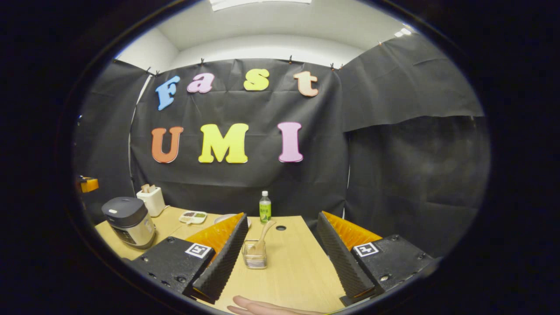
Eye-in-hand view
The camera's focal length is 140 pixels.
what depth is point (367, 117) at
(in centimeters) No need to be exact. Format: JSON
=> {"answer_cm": 74}
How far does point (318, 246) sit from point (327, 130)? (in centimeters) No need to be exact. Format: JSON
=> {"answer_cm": 84}
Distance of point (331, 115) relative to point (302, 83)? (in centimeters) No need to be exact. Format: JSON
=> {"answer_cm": 37}
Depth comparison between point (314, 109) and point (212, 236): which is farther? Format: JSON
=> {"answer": "point (314, 109)"}
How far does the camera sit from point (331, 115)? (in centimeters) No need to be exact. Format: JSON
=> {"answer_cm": 97}
